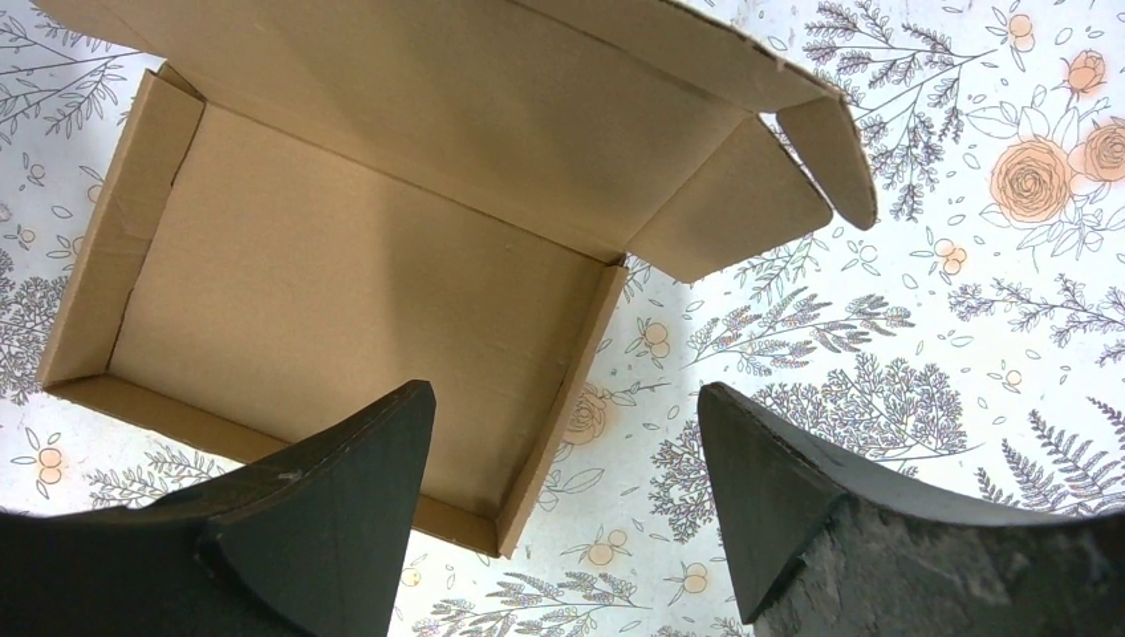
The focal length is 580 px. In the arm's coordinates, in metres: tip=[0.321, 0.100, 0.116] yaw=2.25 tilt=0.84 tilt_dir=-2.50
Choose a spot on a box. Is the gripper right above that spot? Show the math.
Box: at (411, 133)
Where the gripper would land: (559, 355)
Error right in the image ≈ -0.048 m
Error up in the image ≈ 0.080 m
Image right, in the arm's axes = (cos(yaw), sin(yaw)) = (cos(2.25), sin(2.25)) = (-0.628, 0.778)
Image up, in the arm's axes = (-sin(yaw), cos(yaw)) = (-0.778, -0.628)
Move = error right × image right + error up × image up = -0.048 × (-0.628, 0.778) + 0.080 × (-0.778, -0.628) = (-0.032, -0.088) m
New position = tip + move = (0.321, 0.100) + (-0.032, -0.088) = (0.289, 0.012) m
Distance to move = √((-0.032)² + (-0.088)²) = 0.094 m
Lined up (within 0.02 m)? 0.094 ≥ 0.02, so no
